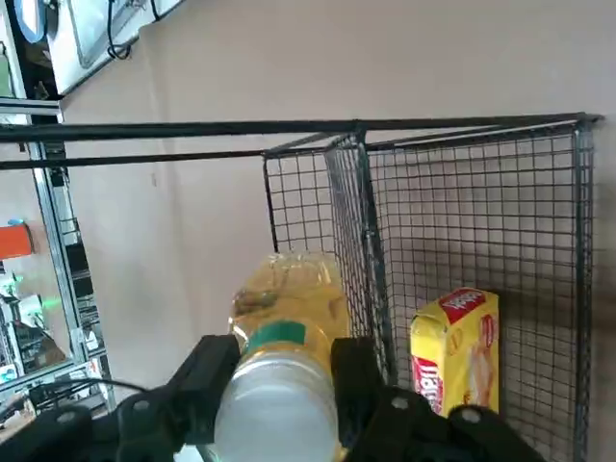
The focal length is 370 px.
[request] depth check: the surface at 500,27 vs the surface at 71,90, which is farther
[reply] The surface at 71,90
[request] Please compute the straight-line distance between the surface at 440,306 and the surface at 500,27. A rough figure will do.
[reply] 23 cm
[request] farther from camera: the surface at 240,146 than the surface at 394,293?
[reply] Yes
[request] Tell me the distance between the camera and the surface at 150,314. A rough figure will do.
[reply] 98 cm
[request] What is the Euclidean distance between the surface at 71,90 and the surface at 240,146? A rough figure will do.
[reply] 86 cm
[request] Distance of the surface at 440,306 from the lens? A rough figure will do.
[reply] 31 cm
